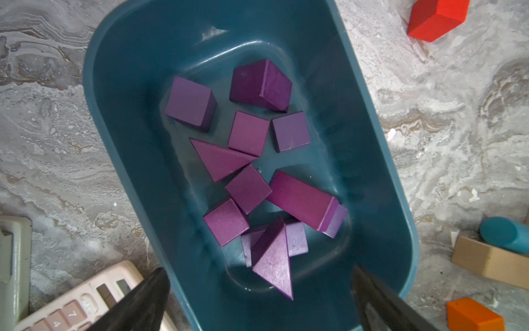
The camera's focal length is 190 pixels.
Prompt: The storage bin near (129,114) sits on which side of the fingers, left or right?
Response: left

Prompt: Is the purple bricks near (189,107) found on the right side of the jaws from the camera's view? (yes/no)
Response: no

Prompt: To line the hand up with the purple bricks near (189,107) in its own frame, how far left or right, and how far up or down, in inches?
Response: 2.1 inches left; 2.5 inches up

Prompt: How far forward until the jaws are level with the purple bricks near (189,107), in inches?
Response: approx. 3.4 inches

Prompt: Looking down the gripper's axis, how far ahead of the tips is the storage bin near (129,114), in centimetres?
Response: approx. 7.4 centimetres

